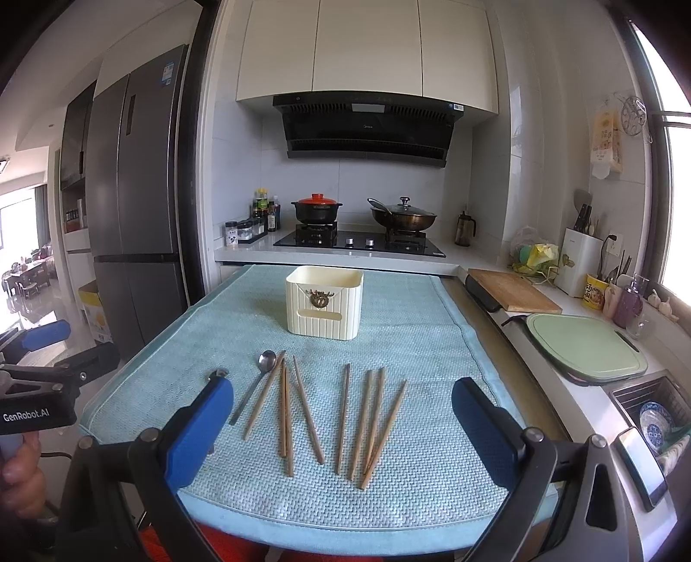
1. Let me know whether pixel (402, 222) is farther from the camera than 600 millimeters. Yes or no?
Yes.
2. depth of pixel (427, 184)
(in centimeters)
I'd say 140.0 centimeters.
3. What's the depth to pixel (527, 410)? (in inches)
The depth is 14.5 inches.
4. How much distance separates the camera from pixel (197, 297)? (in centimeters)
The depth is 108.6 centimeters.
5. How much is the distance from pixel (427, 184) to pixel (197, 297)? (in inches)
They're about 54.2 inches apart.
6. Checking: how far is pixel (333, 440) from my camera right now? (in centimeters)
About 34.0 centimeters.
